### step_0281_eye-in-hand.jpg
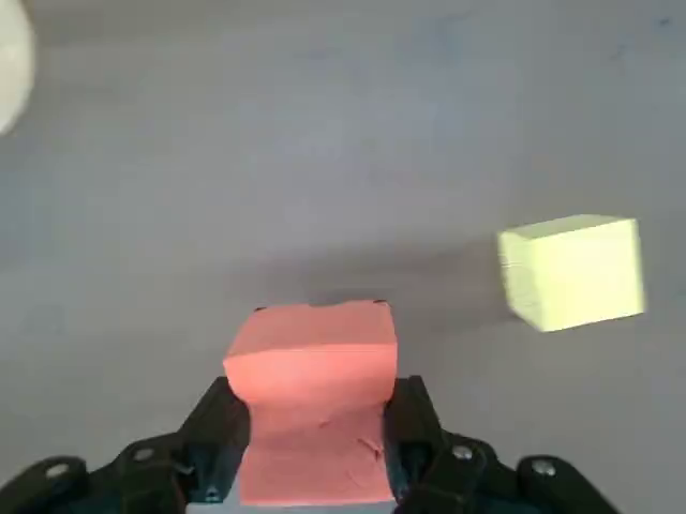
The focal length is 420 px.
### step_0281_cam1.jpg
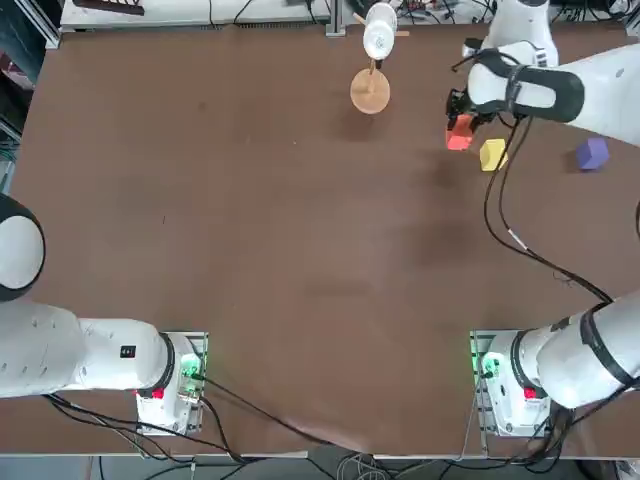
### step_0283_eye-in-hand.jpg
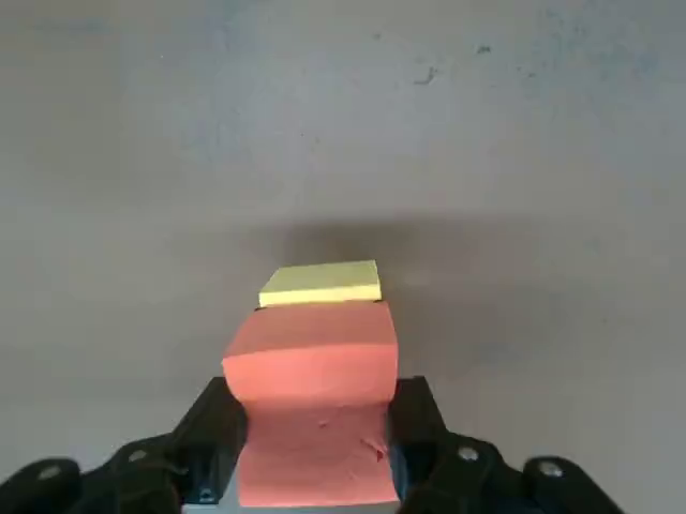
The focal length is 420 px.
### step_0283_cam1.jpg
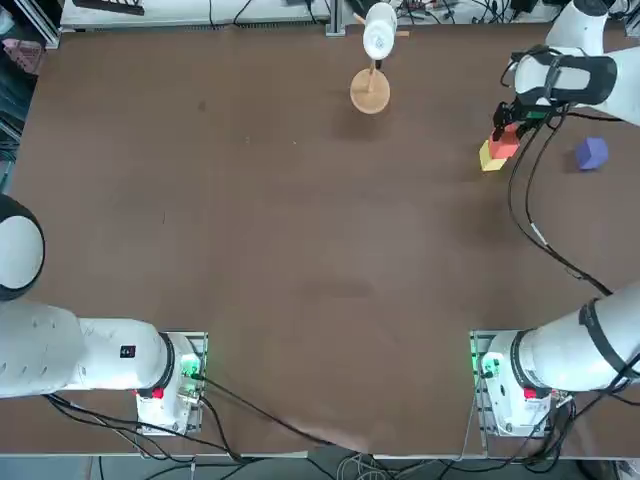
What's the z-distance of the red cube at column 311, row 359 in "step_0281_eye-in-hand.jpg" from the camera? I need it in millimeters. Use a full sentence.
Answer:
The range from the camera to the red cube at column 311, row 359 in "step_0281_eye-in-hand.jpg" is 126 mm.
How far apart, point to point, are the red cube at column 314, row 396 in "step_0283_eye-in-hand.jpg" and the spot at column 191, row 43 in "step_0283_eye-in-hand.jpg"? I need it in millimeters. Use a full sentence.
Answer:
In the real scene, the red cube at column 314, row 396 in "step_0283_eye-in-hand.jpg" and the spot at column 191, row 43 in "step_0283_eye-in-hand.jpg" are separated by 217 mm, point to point.
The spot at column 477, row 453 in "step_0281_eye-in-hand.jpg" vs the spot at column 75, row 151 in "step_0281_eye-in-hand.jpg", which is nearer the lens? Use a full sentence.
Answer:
Looking at the spot at column 477, row 453 in "step_0281_eye-in-hand.jpg" and the spot at column 75, row 151 in "step_0281_eye-in-hand.jpg", what sits nearer the lens is the spot at column 477, row 453 in "step_0281_eye-in-hand.jpg".
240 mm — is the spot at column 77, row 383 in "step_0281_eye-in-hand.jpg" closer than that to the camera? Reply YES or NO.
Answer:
NO.
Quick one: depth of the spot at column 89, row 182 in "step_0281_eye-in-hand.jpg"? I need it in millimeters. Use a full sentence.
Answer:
From where the picture was taken, the spot at column 89, row 182 in "step_0281_eye-in-hand.jpg" is about 309 mm away.
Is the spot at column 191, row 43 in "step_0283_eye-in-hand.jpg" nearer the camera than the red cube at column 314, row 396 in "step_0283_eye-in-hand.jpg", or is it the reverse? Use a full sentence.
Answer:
Between the spot at column 191, row 43 in "step_0283_eye-in-hand.jpg" and the red cube at column 314, row 396 in "step_0283_eye-in-hand.jpg", the one more in the foreground is the red cube at column 314, row 396 in "step_0283_eye-in-hand.jpg".
